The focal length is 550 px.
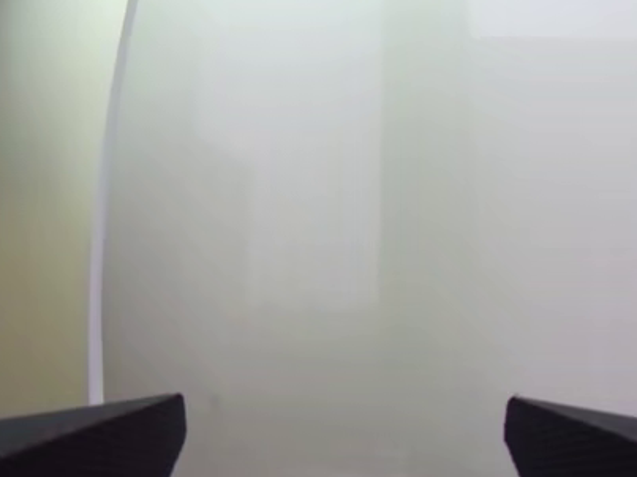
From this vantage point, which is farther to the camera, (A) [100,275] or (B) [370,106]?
(A) [100,275]

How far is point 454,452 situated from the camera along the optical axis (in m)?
0.642

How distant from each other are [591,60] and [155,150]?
0.677 meters

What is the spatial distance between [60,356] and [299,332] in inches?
18.09

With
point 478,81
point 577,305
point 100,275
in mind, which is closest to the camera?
point 577,305

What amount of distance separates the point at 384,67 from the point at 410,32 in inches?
2.61

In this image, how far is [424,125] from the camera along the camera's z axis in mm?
719

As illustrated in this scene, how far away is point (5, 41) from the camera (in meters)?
1.066

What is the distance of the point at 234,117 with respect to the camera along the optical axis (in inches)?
32.16

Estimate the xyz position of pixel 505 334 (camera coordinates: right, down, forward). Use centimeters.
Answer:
(23.3, 11.8, 64.6)

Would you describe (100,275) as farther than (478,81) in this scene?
Yes

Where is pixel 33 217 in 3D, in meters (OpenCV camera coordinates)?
(-0.541, -0.047, 0.939)

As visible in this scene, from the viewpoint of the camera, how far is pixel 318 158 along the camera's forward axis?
76.1 centimetres

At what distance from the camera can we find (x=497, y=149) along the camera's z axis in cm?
68.3

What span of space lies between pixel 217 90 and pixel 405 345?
1.592 ft

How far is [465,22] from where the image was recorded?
2.370ft

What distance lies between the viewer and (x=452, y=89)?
0.714 metres

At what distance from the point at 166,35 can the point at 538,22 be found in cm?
61.3

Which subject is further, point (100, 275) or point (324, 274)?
point (100, 275)

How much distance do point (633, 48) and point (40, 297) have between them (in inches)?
41.44

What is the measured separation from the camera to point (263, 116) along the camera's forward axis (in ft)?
2.628

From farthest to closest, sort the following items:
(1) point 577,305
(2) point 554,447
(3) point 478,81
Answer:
(3) point 478,81 → (1) point 577,305 → (2) point 554,447

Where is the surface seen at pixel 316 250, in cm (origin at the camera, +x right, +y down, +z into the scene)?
(-0.2, 1.6, 74.2)
